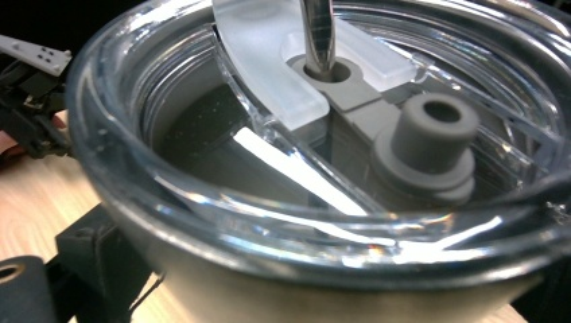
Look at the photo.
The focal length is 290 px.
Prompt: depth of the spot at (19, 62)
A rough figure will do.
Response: Roughly 321 mm.

